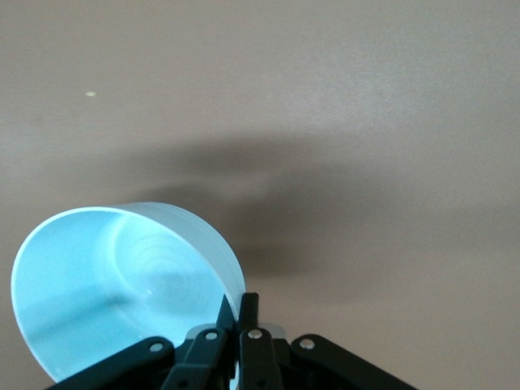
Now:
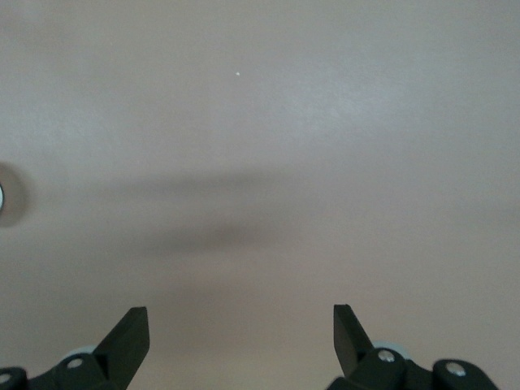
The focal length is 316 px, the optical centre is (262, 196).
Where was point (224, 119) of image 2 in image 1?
[73, 187]
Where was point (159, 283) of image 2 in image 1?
out of view
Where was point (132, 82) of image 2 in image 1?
out of view
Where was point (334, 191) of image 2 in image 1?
[290, 310]
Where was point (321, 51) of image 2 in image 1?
[238, 43]
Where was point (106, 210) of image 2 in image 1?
out of view
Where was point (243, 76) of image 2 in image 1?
[94, 106]
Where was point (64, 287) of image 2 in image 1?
out of view
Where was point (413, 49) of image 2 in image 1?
[434, 24]
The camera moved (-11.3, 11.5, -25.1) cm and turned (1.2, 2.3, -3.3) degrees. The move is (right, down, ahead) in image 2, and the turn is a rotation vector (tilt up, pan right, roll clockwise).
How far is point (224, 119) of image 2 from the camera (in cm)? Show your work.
Match in image 1: (73, 187)
Lens distortion: small
With the camera's turn undone = (73, 187) rotated by (-1.2, -2.3, 3.3) degrees = (56, 182)
Disparity in x = 56 - 224 = -168 px
Pixels from centre = 56 - 262 = -206 px
Depth = (focal length * move right - pixels from centre * move ahead) / disparity = (316 * (-11.3) - (-206) * (-25.1)) / (-168) = (-3570.8 - 5170.6) / (-168) = -8741.4 / (-168) = 52.0 cm
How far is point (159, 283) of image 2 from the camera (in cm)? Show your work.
Match in image 1: out of view, so can't triangulate
Depth by eye: about 58.0 cm
